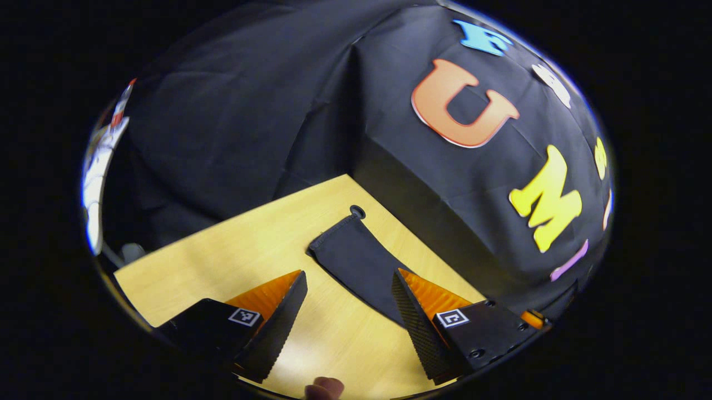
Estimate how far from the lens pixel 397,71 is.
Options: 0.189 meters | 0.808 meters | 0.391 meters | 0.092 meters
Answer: 0.391 meters
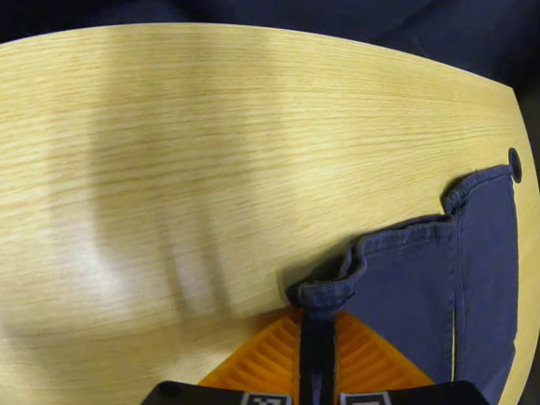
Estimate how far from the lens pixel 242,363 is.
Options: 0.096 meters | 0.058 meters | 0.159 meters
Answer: 0.096 meters
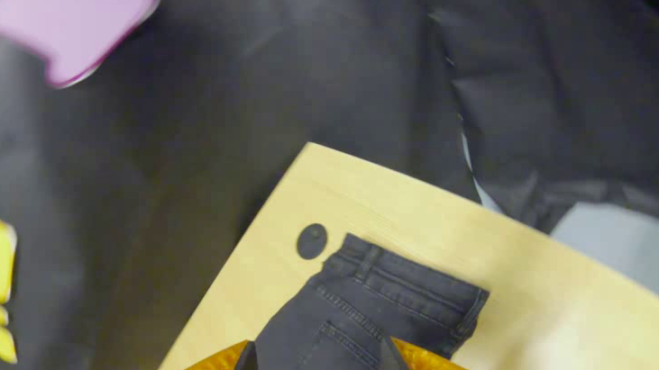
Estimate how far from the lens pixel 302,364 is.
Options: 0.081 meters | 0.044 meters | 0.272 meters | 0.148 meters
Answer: 0.272 meters
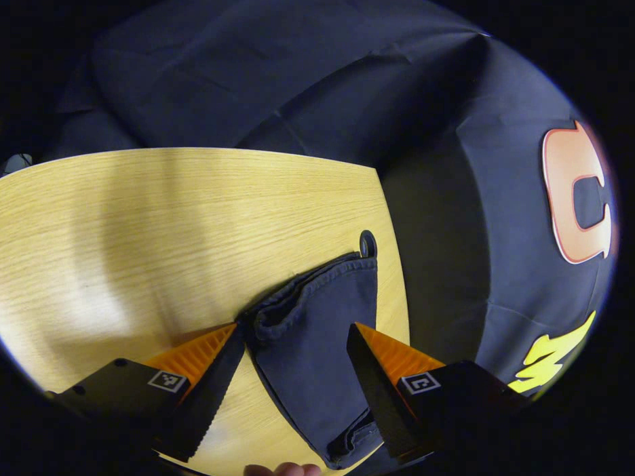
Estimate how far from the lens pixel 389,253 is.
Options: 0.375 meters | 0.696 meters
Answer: 0.375 meters
